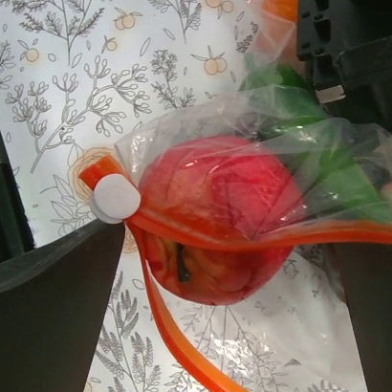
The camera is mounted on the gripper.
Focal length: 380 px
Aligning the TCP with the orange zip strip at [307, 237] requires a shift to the right.
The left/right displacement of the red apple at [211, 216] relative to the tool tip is 0.6 centimeters left.
